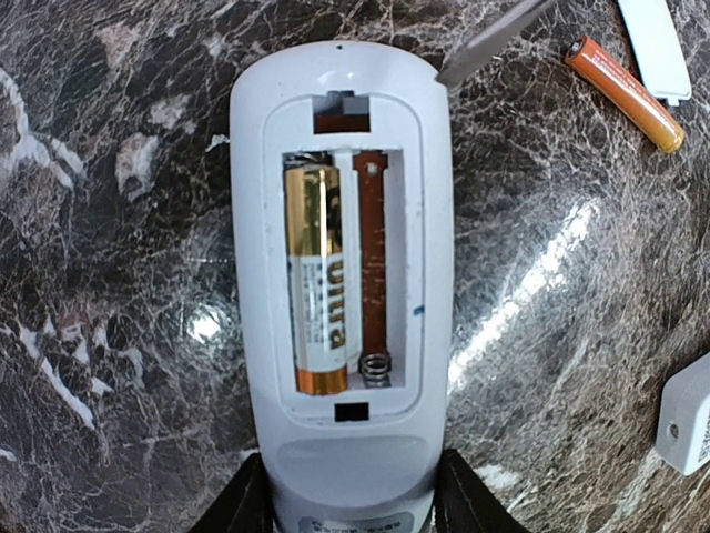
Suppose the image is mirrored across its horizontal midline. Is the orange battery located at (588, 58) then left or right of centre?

right

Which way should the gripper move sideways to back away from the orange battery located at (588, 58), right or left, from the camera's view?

left

